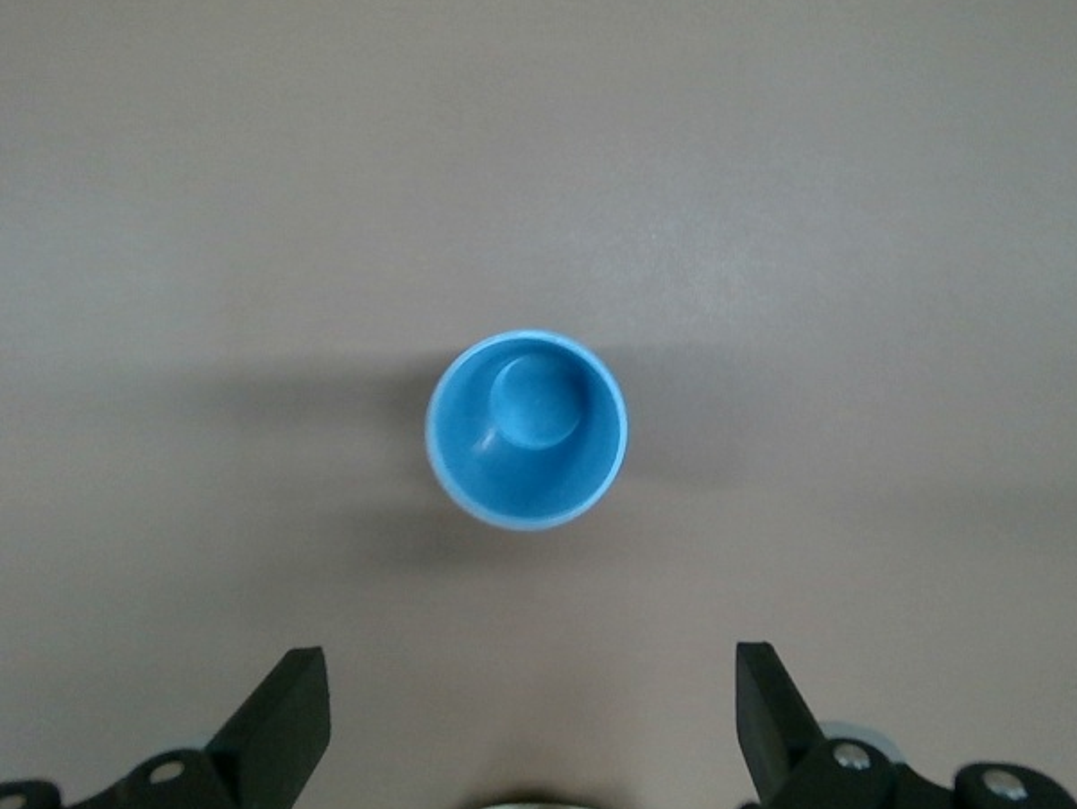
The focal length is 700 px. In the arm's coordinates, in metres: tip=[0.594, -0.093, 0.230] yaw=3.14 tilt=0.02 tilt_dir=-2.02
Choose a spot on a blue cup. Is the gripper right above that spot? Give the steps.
Blue cup: at (527, 427)
Going straight down, the gripper lands at: (547, 511)
Error right in the picture ≈ -0.014 m
Error up in the picture ≈ 0.024 m
Picture right, in the arm's axes = (cos(yaw), sin(yaw)) = (cos(3.14), sin(3.14)) = (-1.000, 0.002)
Picture up, in the arm's axes = (-sin(yaw), cos(yaw)) = (-0.002, -1.000)
Move = error right · picture right + error up · picture up = -0.014 · (-1.000, 0.002) + 0.024 · (-0.002, -1.000) = (0.014, -0.024) m
New position = tip + move = (0.594, -0.093) + (0.014, -0.024) = (0.608, -0.117) m
Length of the move = √(0.014² + (-0.024)²) = 0.028 m
Lined up (within 0.02 m)? 0.028 ≥ 0.02, so no
